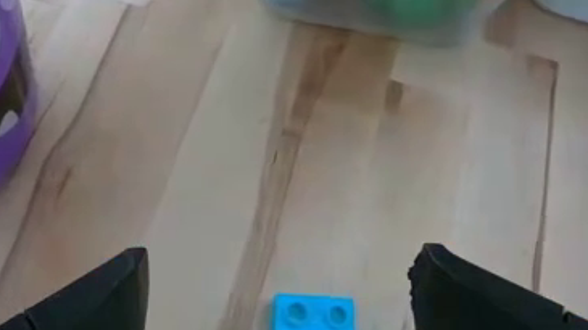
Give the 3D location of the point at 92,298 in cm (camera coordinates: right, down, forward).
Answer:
(-3.1, 2.0, 7.6)

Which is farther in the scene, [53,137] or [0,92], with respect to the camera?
[53,137]

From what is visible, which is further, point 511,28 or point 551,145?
point 511,28

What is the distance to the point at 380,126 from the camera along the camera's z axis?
0.884ft

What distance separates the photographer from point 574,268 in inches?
10.02

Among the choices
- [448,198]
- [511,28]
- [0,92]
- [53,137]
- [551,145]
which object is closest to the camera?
[0,92]

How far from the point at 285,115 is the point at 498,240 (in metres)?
0.12

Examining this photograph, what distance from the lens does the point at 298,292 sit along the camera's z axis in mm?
228

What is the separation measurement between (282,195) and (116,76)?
103 mm

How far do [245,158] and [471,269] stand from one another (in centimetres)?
16.6

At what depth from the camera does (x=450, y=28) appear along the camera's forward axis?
28.2 centimetres

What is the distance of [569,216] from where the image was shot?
265mm

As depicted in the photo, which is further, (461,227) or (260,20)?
(260,20)

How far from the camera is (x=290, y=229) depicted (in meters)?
0.24

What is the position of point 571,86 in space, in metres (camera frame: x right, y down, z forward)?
(0.147, -0.042, 0.299)

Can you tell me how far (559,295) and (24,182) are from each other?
24.8cm

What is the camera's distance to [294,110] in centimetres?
26.5

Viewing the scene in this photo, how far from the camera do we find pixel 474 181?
0.870ft

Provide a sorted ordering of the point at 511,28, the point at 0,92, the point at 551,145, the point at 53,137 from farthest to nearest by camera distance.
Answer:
the point at 511,28 → the point at 551,145 → the point at 53,137 → the point at 0,92

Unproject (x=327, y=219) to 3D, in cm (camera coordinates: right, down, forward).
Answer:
(1.5, 2.5, 24.4)

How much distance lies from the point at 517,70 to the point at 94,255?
0.784 ft

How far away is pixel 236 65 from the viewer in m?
0.27

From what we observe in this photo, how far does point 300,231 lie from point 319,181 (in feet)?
0.09
